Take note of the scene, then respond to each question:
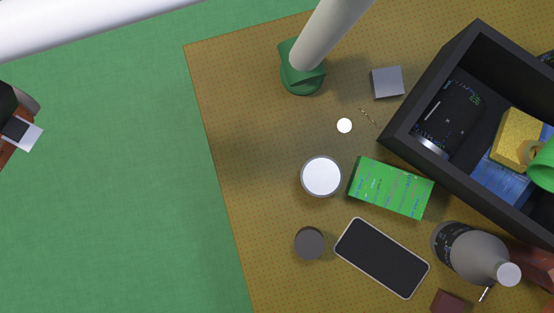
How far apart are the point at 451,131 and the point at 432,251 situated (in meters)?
0.221

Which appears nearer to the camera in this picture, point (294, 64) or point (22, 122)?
point (22, 122)

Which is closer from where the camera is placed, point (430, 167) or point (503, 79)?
point (430, 167)

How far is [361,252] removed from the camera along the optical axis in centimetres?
107.3

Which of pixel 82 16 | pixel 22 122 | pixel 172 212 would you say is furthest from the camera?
pixel 172 212

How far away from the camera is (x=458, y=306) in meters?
1.033

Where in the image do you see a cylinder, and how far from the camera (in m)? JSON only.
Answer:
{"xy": [309, 243], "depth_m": 1.030}

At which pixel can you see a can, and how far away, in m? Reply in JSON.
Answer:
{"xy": [321, 176], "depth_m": 0.963}

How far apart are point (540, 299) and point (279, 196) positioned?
48.2cm

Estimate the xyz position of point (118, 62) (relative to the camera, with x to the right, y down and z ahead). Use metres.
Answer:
(-0.485, -0.287, 1.903)

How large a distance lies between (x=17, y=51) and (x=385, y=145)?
0.700 meters

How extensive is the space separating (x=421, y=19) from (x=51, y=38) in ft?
2.496

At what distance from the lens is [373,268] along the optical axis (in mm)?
1072

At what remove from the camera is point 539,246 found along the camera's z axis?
945 millimetres

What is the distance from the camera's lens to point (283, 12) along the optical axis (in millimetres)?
1881

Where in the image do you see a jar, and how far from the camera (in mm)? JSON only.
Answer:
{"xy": [449, 119], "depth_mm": 984}

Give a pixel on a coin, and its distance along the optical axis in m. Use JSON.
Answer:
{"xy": [344, 125], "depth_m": 1.081}

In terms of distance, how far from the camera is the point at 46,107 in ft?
6.275

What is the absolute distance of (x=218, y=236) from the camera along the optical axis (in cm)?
188.7

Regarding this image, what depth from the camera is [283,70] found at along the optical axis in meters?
1.053

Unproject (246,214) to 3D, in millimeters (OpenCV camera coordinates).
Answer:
(-53, 101, 1090)
